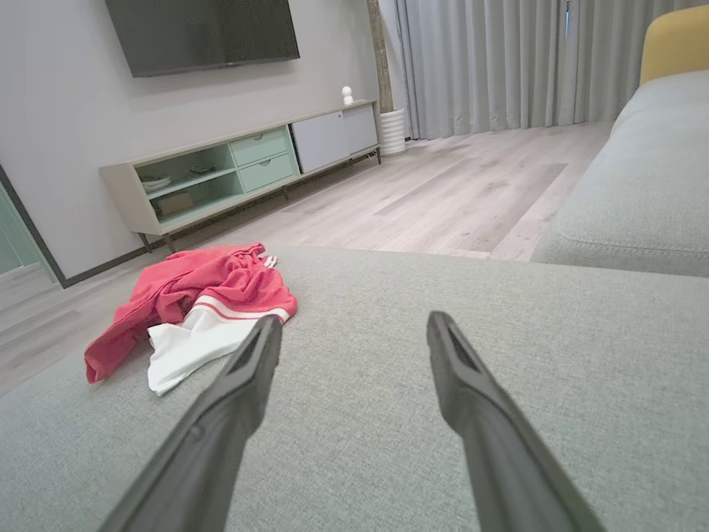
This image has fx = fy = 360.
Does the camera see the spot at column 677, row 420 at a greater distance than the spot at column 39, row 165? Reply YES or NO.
NO
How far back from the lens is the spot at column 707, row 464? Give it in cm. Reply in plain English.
It's about 15.8cm away.
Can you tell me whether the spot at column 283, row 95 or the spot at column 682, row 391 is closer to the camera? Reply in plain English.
The spot at column 682, row 391 is in front.
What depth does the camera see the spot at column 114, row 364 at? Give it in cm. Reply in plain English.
Close to 35.3cm.
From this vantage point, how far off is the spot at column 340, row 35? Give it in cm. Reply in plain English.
307.2cm, roughly.
